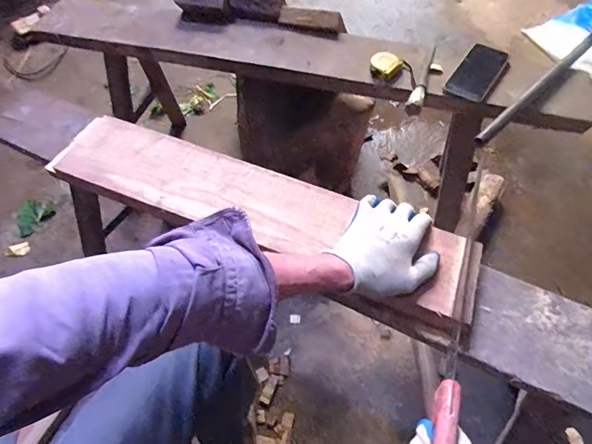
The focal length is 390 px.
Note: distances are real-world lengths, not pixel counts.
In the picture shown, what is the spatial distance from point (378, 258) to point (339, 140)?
576mm

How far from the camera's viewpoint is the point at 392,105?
1425mm

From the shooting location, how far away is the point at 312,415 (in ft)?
2.830

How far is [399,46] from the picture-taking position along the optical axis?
0.795 metres

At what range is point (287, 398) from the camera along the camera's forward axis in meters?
0.877

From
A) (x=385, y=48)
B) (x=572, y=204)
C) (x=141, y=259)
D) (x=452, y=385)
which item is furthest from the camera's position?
(x=572, y=204)

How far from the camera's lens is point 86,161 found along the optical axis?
0.617 meters

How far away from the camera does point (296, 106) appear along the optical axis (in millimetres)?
898

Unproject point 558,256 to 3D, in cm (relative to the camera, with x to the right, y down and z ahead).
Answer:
(72.8, 9.4, 108.8)

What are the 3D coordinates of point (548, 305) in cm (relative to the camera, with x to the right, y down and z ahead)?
(32.5, 10.8, 50.6)

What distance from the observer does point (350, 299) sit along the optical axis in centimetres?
52.1

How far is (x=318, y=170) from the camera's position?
1050 millimetres

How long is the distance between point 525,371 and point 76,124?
32.99 inches

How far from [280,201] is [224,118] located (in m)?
0.904

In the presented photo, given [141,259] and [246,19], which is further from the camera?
[246,19]

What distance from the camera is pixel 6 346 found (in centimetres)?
22.5

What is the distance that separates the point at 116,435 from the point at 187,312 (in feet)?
0.808

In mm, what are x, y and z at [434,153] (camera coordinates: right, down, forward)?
(439, -218, 1240)

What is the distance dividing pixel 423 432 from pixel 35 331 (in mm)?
338

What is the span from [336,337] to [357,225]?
1.772ft

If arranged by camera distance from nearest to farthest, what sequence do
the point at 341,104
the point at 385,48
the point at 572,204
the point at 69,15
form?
the point at 385,48 < the point at 341,104 < the point at 69,15 < the point at 572,204

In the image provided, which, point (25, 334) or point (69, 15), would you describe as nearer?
point (25, 334)

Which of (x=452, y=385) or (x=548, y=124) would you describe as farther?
(x=548, y=124)
